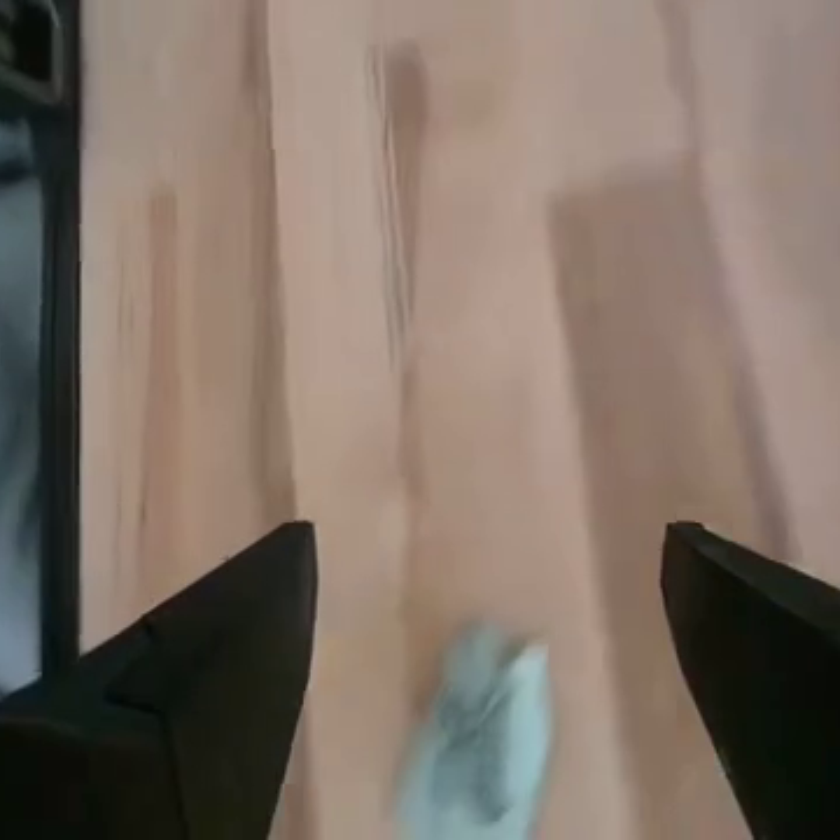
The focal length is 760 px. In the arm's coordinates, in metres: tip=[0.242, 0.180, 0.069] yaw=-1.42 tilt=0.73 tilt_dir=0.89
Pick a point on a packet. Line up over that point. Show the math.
Packet: at (472, 724)
Spot straight below the gripper: (648, 548)
Error right in the image ≈ -0.044 m
Error up in the image ≈ -0.044 m
Image right, in the arm's axes = (cos(yaw), sin(yaw)) = (cos(-1.42), sin(-1.42)) = (0.150, -0.989)
Image up, in the arm's axes = (-sin(yaw), cos(yaw)) = (0.989, 0.150)
Move = error right * image right + error up * image up = -0.044 * (0.150, -0.989) + (-0.044) * (0.989, 0.150) = (-0.050, 0.037) m
New position = tip + move = (0.242, 0.180) + (-0.050, 0.037) = (0.192, 0.217) m
Length of the move = sqrt((-0.050)^2 + 0.037^2) = 0.062 m
Lined up before moving (within 0.02 m)? 0.062 >= 0.02, so no
